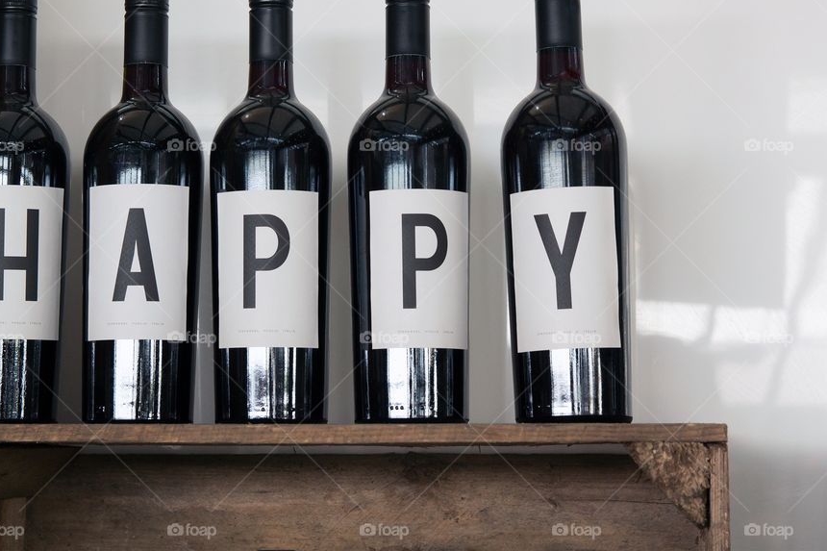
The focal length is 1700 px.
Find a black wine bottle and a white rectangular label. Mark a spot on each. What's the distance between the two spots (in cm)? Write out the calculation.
Black wine bottle: pixel (564, 226), depth ≈ 111.2 cm
White rectangular label: pixel (565, 268), depth ≈ 110.9 cm
Offset across the image ≈ 2.8 cm
Depth offset = 111.2 − 110.9 = 0.3 cm
Straight-line distance = √(offset across the image² + depth offset²) = √(2.8² + 0.3²) = 2.8 cm
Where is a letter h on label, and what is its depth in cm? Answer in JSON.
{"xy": [13, 261], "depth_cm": 115.0}
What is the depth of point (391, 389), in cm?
112.0
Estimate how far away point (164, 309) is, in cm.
114.2
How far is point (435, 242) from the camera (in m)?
1.13
